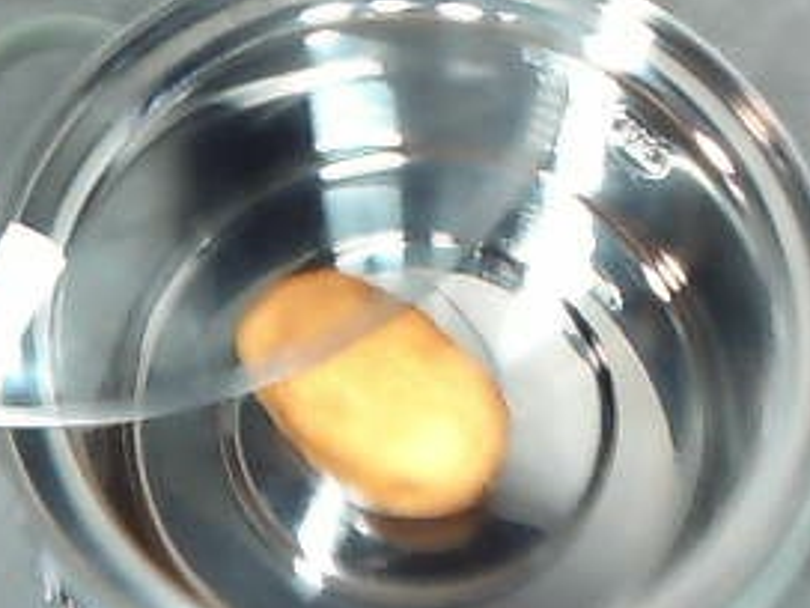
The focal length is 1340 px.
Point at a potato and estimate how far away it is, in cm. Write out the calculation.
Position in the image: (379, 394)
Opposite edges: (267, 293), (489, 497)
Span in pixels = √((489 - 267)² + (497 - 293)²) = 301 px
Actual span ≈ 9.2 cm
Depth = focal length · actual span / span in pixels = 1340 · 9.2 / 301 = 41.0 cm
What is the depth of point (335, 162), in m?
0.448
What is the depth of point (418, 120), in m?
0.440
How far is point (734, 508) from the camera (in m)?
0.365
